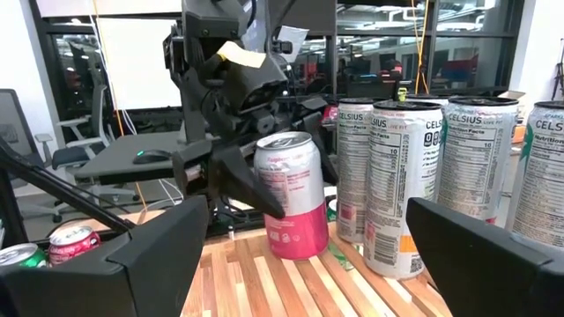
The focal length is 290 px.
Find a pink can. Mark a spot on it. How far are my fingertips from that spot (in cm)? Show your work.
Where the fingertips would meet: at (315, 207), depth ~ 10.9 cm
Pink can: at (286, 155), depth ~ 25.1 cm
Forward = object depth - fingertip depth = 25.1 - 10.9 = 14.2 cm
Right of the fingertips ~ -1.1 cm
Down from the fingertips ~ -2.1 cm
Distance = sqrt(forward**2 + right**2 + down**2) = sqrt(14.2**2 + (-1.1)**2 + (-2.1)**2) = 14.4 cm
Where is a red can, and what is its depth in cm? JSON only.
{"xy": [75, 240], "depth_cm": 42.7}
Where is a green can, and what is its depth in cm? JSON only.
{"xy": [24, 254], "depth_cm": 39.5}
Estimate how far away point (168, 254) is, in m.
0.076
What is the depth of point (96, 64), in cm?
302.5
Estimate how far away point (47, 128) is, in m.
2.821
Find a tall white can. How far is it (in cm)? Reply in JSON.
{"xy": [406, 121], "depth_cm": 21.8}
